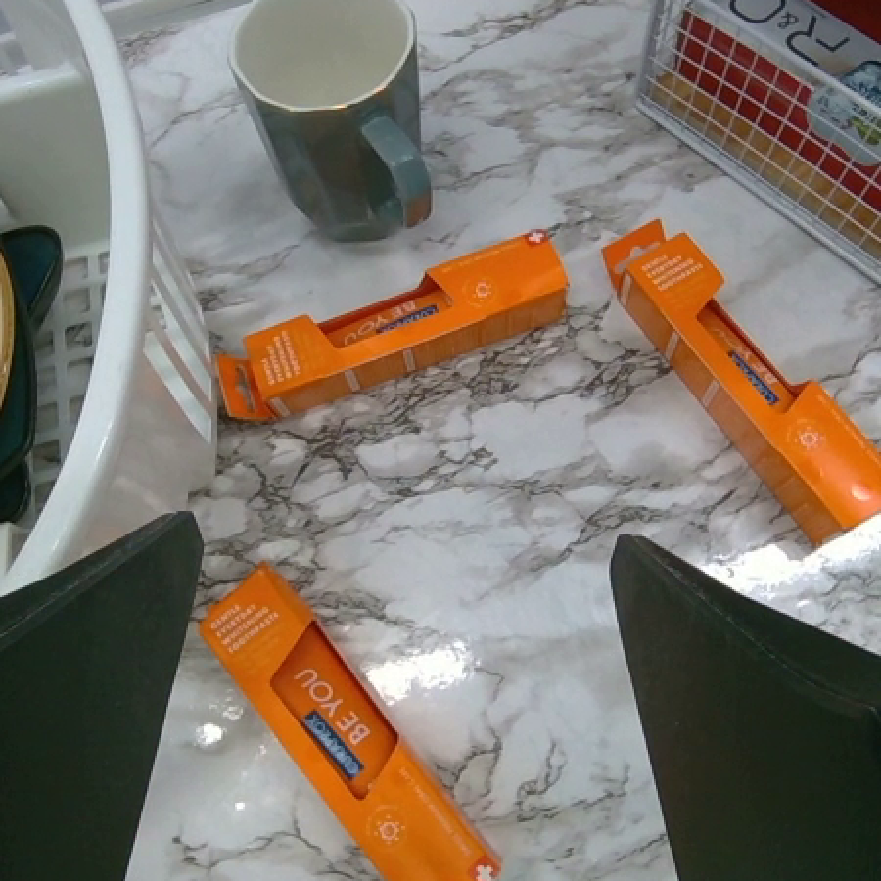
Input: If the gripper's shell got scuffed by the grey-green mug, which side, left or right in the camera's view, would the scuff least likely be on?
Output: Right
Input: For the grey-green mug to switch to the other side of the gripper, must it move right or left in the camera's view?
Output: Right
